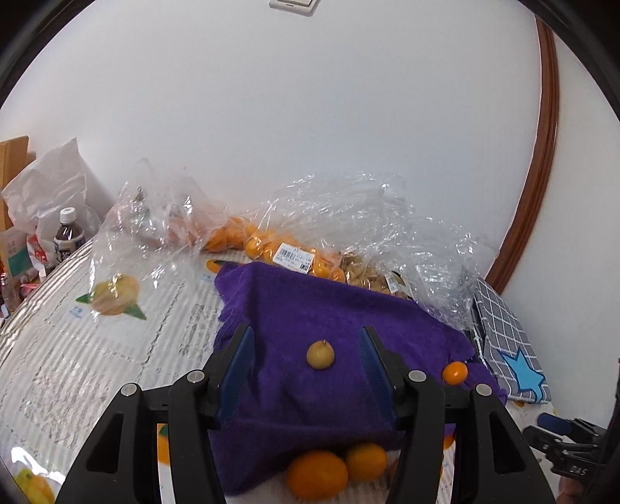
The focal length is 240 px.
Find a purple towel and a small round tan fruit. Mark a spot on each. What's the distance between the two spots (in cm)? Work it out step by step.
Purple towel: at (293, 410), depth ≈ 16.9 cm
Small round tan fruit: at (319, 356), depth ≈ 20.9 cm
Difference in the image plane ≈ 4.1 cm
Depth difference = 20.9 - 16.9 = 4.0 cm
Total distance = √(difference in the image plane² + depth difference²) = √(4.1² + 4.0²) = 5.7 cm
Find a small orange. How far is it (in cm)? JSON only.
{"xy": [455, 373], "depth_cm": 23.6}
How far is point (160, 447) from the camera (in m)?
0.10
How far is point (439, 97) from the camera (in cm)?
36.5
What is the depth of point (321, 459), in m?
0.12
